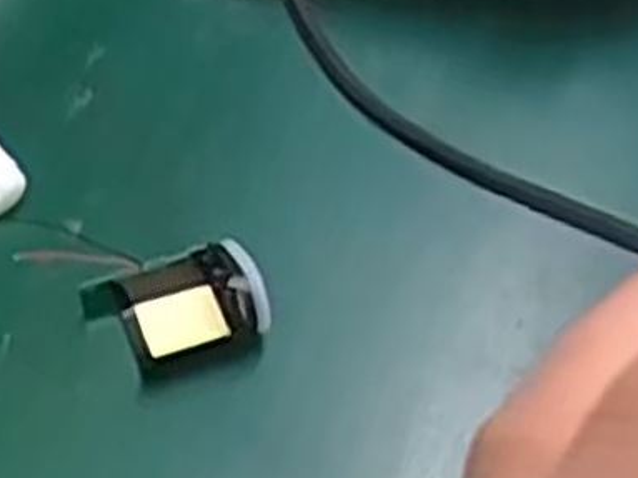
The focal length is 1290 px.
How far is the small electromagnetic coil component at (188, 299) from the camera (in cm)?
39.3
